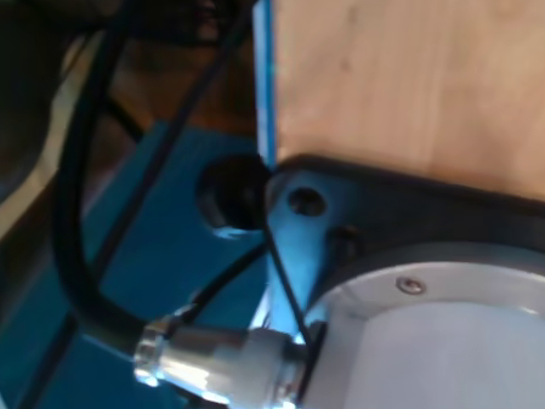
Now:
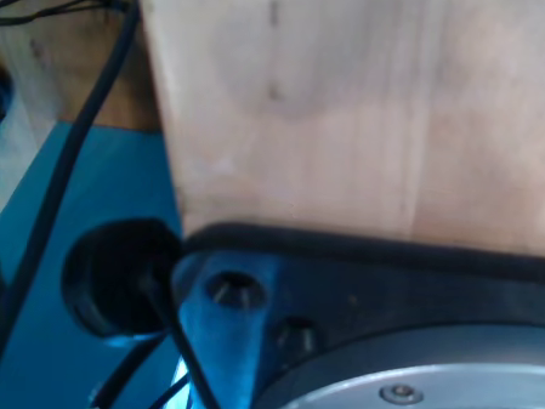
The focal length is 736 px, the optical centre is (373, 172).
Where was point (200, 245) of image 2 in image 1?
[288, 167]
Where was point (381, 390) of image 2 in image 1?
[398, 282]
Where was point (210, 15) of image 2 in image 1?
[312, 13]
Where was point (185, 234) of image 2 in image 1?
[276, 162]
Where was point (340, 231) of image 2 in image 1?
[381, 166]
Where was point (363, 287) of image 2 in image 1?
[393, 206]
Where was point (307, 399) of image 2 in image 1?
[348, 284]
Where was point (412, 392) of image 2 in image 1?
[419, 285]
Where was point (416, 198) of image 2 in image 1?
[433, 145]
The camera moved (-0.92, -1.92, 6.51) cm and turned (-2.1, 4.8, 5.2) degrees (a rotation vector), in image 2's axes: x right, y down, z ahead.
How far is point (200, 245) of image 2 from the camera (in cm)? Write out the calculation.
Same point in image 1: (288, 167)
Lens distortion: small
Corrected for the turn = (288, 167) rotated by (2.1, -4.8, -5.2) degrees = (223, 150)
Disparity in y = 150 - 245 = -95 px
Pixels from centre = 150 - 172 = -22 px
Depth = (focal length · move down - pixels from centre · move ahead) / disparity = (736 · (-1.92) - (-22) · 6.51) / (-95) = (-1413.12 - (-143.22)) / (-95) = -1269.9 / (-95) = 13.4 cm
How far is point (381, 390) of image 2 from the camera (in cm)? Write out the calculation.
Same point in image 1: (398, 282)
Lens distortion: small
Corrected for the turn = (398, 282) rotated by (2.1, -4.8, -5.2) degrees = (345, 255)
Disparity in y = 255 - 390 = -135 px
Pixels from centre = 255 - 172 = 83 px
Depth = (focal length · move down - pixels from centre · move ahead) / disparity = (736 · (-1.92) - 83 · 6.51) / (-135) = (-1413.12 - 540.33) / (-135) = -1953.45 / (-135) = 14.5 cm
